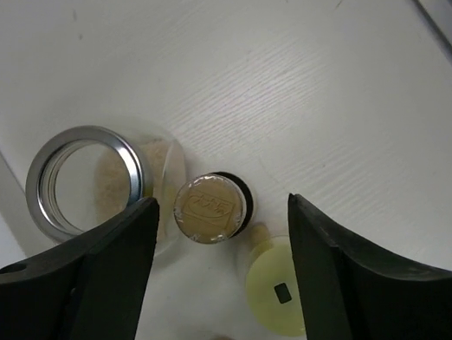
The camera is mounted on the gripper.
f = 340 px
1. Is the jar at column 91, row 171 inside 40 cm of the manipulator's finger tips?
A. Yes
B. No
A
